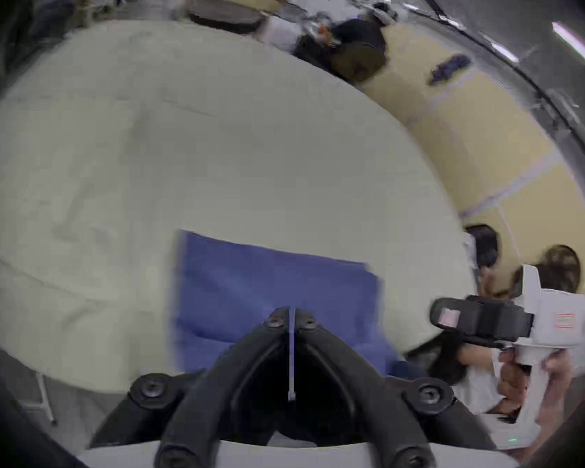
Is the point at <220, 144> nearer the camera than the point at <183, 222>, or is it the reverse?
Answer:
the point at <183, 222>
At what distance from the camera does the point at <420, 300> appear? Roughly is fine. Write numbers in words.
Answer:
thirty-eight centimetres
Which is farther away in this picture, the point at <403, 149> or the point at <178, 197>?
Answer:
the point at <403, 149>
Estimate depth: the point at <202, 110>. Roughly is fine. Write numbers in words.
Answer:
thirty centimetres
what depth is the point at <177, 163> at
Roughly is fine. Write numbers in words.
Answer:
twenty-five centimetres
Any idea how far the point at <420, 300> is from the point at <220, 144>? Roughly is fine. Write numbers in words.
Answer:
fifty-two centimetres
